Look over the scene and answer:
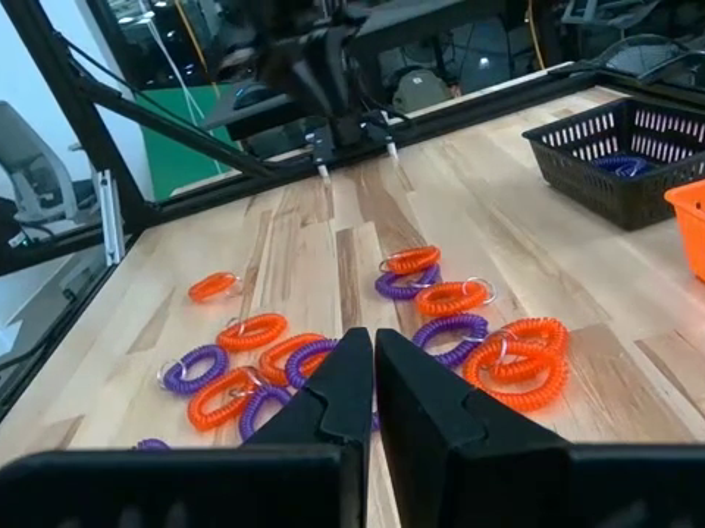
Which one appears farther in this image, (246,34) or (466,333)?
(246,34)

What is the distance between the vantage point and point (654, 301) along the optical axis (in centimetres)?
30.8

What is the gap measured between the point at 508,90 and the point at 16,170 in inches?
111.61

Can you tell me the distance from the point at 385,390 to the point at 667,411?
0.730 ft

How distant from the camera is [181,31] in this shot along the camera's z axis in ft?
8.770

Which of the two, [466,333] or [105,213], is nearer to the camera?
[466,333]

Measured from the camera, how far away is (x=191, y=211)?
0.759 m

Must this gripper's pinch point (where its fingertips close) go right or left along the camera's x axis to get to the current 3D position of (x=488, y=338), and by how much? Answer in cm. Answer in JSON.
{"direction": "right", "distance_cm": 8.2}

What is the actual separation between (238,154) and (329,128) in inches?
6.07

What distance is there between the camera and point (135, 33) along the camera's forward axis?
2.637 m

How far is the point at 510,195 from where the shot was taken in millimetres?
487

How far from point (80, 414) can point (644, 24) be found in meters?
4.205

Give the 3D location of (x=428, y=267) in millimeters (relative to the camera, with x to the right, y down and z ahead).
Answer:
(63, 3, 408)

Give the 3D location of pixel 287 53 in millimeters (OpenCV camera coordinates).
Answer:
(-60, -193, 432)

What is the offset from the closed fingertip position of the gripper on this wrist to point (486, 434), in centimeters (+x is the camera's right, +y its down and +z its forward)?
(1.2, 0.2, -5.0)

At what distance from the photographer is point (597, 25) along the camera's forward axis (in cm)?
333.4

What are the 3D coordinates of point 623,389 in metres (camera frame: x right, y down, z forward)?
(0.145, 0.067, 0.260)

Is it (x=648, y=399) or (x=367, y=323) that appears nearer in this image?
(x=648, y=399)

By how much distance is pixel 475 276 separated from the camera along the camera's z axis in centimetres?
38.5

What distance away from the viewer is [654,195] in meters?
0.359

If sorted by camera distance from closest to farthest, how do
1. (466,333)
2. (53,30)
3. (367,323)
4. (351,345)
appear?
(351,345)
(466,333)
(367,323)
(53,30)

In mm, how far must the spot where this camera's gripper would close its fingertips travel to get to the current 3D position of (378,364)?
19

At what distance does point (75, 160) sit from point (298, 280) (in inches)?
120.83

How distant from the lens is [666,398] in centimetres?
24.9

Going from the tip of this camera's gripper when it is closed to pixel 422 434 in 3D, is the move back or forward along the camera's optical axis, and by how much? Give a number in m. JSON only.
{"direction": "back", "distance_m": 0.040}

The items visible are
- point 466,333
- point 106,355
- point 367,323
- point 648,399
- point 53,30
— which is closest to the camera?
point 648,399

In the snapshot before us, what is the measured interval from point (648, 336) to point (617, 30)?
12.648 feet
